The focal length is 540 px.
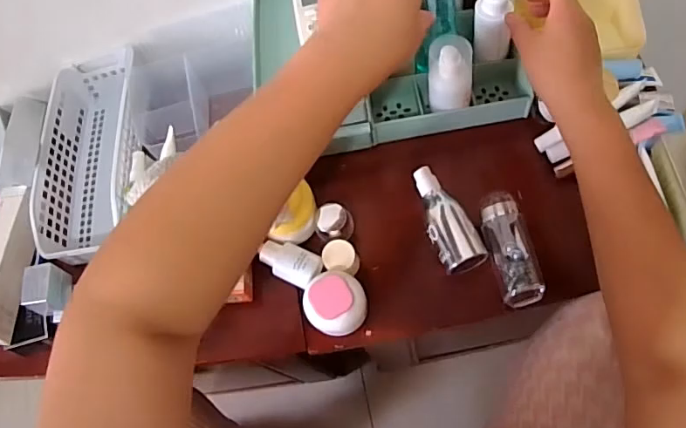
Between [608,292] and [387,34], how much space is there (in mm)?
259

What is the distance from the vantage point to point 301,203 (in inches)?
20.82

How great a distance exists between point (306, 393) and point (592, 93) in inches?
31.10

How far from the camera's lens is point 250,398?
984 millimetres

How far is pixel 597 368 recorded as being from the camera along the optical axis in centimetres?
45.4

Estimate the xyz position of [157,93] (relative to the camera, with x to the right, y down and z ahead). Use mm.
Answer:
(-247, -152, 663)

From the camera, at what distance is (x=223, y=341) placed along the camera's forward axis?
22.52 inches

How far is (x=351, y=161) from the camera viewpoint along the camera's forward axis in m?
0.61

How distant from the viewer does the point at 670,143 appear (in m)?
0.47

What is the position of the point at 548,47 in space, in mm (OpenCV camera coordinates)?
(164, -135, 396)

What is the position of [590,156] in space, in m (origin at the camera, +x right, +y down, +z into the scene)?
(0.189, -0.043, 0.379)

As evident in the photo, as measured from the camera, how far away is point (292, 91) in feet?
1.12

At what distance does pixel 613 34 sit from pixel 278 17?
44.4 centimetres

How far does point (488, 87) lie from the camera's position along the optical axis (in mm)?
608

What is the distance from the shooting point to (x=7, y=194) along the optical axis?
22.84 inches
